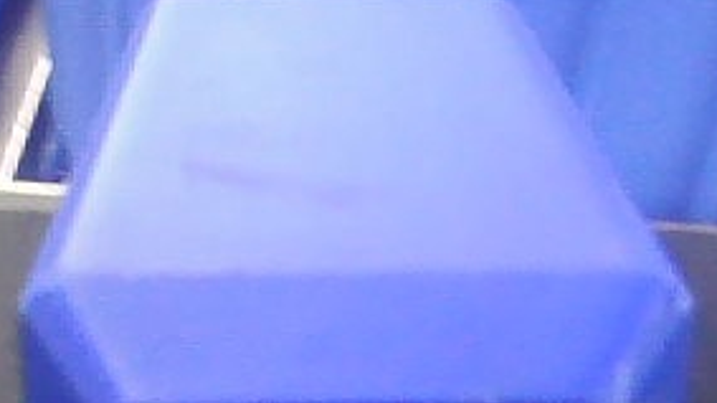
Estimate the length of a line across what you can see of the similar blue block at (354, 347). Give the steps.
Real span: about 4.3 cm
Opposite edges: (24, 347), (687, 347)
Span in pixels = 687 - 24 = 663 px
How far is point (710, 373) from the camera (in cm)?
9.2
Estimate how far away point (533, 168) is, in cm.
9.6
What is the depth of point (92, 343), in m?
0.077
